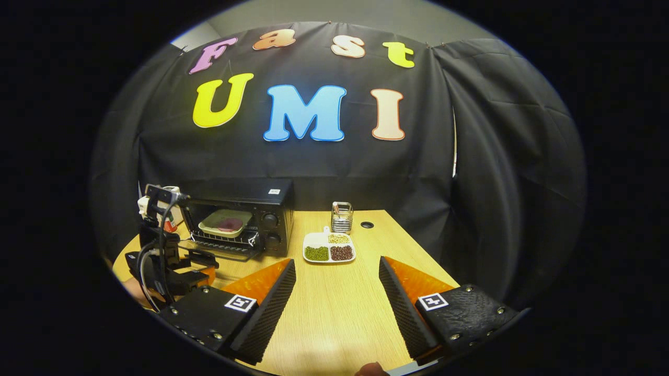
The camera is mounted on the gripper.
What's the as-the-crow-flies distance from the surface at (259,202) to the surface at (424,257), in centimetres? Roughly is fine. Leave out the unit. 50
Distance from camera: which is greater, the surface at (424,257) or the surface at (403,221)? surface at (403,221)
Check whether the distance from the camera to the surface at (256,243) is below 80 cm. Answer yes or no. yes
The surface at (289,213) — depth, in centimetres? Roughly is fine. Leave out the unit. 50
Who's closer to the camera, the surface at (259,202) or the surface at (404,286)? surface at (404,286)
How distant is the surface at (403,221) from the surface at (219,232), in centimetres? Roughly is fine. Leave out the unit. 78
i need the depth for the surface at (219,232)
(Unit: centimetres) Roughly is fine. Leave out the unit. 37
